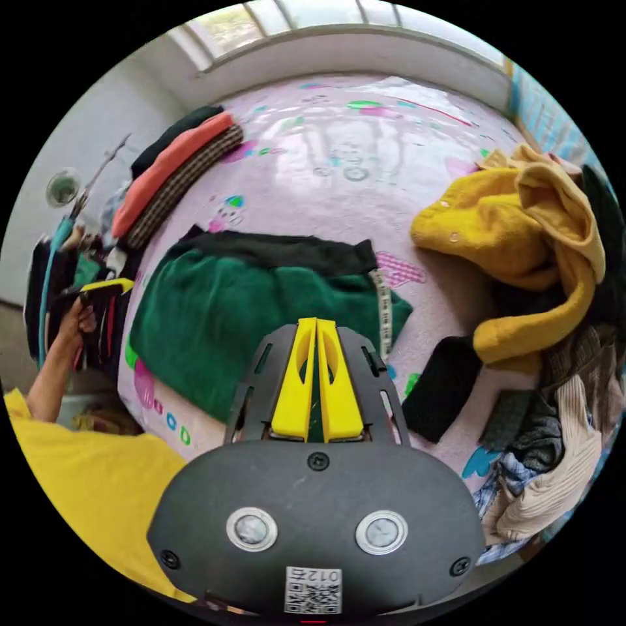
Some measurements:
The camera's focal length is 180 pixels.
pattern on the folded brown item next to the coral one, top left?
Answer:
Small checks
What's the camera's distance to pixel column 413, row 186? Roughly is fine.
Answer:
roughly 0.30m
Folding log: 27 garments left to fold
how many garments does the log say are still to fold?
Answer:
The log says 27 garments are left to fold.
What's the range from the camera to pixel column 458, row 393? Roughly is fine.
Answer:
roughly 0.23m
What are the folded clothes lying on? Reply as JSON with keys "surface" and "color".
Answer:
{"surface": "bed-like surface with a printed cover", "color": "pale pink"}
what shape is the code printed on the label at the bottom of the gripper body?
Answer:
Square
